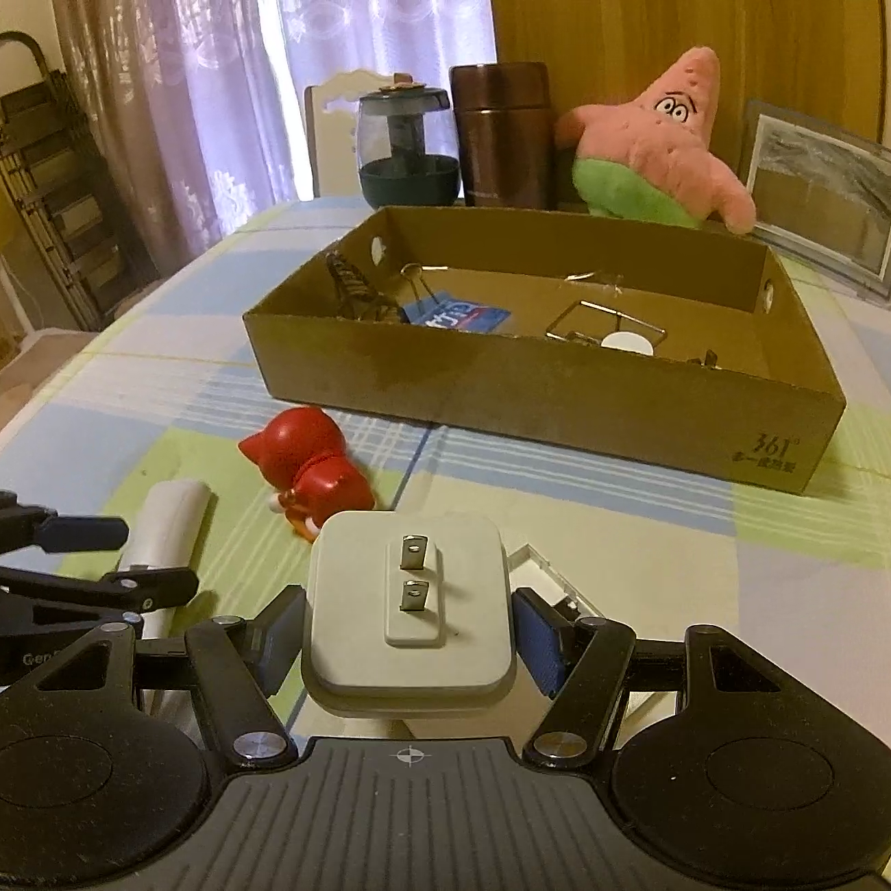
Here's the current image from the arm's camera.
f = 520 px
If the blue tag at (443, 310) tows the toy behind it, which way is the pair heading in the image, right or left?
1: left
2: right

2: right

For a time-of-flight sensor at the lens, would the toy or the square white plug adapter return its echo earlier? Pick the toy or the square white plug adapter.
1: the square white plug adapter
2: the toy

1: the square white plug adapter

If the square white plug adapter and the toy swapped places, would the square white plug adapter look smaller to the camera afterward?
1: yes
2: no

1: yes

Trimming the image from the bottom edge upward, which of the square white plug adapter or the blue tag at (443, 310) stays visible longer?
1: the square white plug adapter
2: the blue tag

2: the blue tag

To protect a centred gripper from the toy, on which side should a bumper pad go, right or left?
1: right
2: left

2: left

